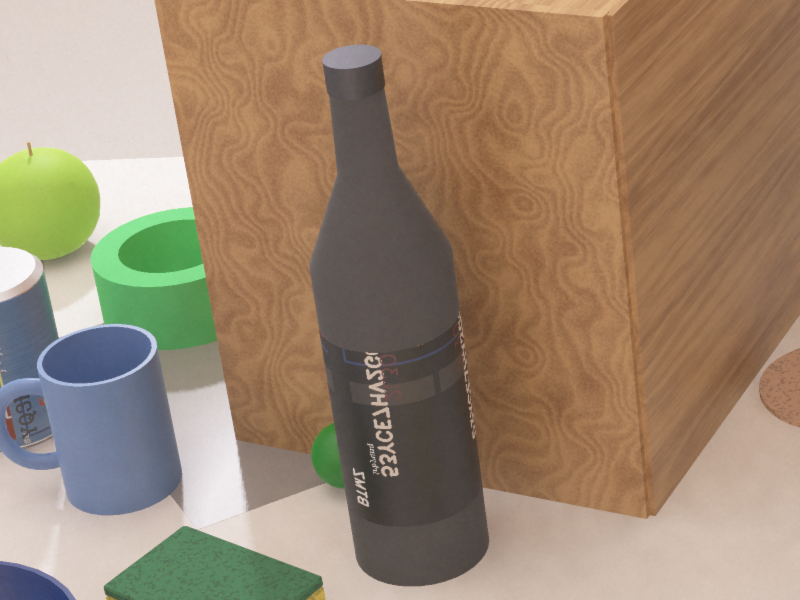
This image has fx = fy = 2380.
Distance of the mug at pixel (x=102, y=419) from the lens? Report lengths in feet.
4.5

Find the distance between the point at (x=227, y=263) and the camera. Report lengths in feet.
4.6

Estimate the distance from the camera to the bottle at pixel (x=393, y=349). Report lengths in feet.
4.1

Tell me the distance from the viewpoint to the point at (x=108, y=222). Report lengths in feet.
5.8

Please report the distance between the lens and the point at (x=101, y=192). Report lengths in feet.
5.9

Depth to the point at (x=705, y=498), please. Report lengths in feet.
4.4

